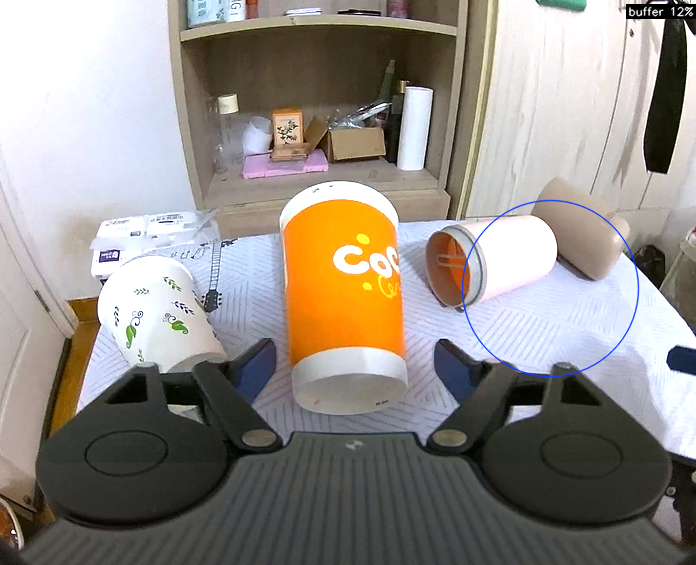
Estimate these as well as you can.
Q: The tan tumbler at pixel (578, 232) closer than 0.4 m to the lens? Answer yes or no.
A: Yes
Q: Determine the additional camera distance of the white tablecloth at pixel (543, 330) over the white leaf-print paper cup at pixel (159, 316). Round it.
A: 0.07 m
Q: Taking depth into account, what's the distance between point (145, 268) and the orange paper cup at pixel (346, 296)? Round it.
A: 0.13 m
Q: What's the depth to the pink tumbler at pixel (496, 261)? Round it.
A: 0.22 m
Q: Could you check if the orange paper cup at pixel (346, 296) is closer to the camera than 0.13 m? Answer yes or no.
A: No
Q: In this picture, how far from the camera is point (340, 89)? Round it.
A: 0.72 m
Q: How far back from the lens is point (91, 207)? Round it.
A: 0.79 m
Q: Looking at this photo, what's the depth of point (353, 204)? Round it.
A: 0.21 m
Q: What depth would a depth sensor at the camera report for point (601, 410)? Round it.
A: 0.06 m
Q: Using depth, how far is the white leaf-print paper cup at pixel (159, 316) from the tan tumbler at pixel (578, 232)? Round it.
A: 0.36 m
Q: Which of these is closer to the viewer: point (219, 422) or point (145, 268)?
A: Point (219, 422)
